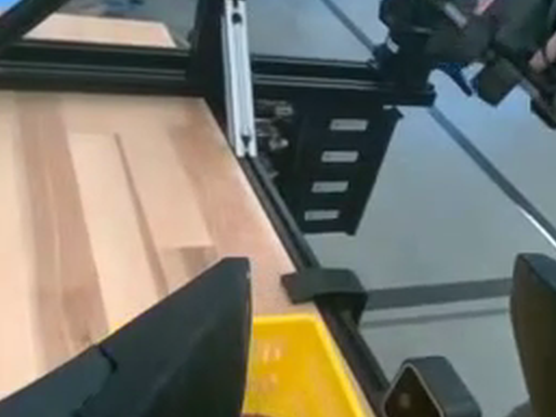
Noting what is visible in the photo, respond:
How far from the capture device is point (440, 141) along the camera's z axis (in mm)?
2738

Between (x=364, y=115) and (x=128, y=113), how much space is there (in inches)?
10.70

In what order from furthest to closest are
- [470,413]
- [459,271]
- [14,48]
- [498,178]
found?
1. [498,178]
2. [459,271]
3. [14,48]
4. [470,413]

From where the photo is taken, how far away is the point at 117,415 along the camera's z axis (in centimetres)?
6.2

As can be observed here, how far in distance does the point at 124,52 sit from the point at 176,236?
0.270 metres

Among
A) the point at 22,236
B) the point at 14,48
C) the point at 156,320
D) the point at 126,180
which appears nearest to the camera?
the point at 156,320

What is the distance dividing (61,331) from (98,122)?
0.255 metres

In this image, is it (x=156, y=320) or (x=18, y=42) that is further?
(x=18, y=42)

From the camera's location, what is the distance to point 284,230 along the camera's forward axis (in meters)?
0.565

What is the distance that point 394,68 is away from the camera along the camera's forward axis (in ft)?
2.609

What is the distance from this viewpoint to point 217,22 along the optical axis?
2.194 feet

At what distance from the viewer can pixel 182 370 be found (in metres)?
0.072

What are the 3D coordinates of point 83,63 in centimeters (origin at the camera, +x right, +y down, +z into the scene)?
(-18.7, -14.1, 68.4)

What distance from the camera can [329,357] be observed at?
14.99 inches

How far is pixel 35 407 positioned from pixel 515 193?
2.582 meters

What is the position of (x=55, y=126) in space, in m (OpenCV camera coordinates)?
(-0.191, -0.072, 0.615)

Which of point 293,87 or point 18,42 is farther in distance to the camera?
point 293,87

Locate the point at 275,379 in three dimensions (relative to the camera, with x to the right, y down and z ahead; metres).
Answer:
(0.000, 0.097, 0.408)

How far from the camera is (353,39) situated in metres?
3.256

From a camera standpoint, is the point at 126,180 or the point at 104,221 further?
the point at 126,180

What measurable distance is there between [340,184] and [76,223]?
390 millimetres

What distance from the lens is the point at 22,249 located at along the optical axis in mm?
483

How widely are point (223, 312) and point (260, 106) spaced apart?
675 millimetres
